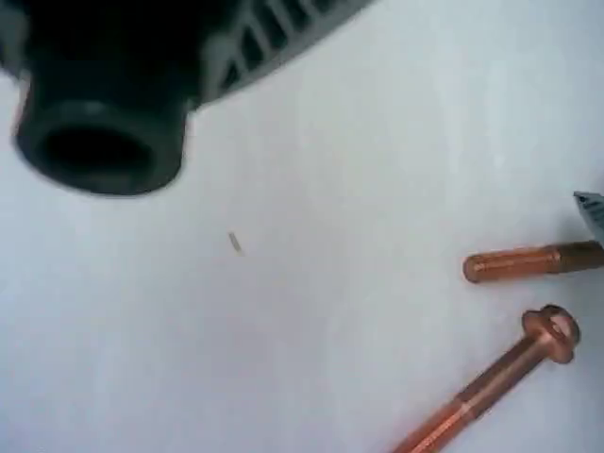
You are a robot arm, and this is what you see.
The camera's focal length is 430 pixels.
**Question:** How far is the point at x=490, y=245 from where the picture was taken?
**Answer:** Approx. 9.4 in.

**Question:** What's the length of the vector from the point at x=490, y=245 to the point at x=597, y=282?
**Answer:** Approx. 2.1 in.

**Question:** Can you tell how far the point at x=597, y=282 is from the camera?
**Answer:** Approx. 8.8 in.

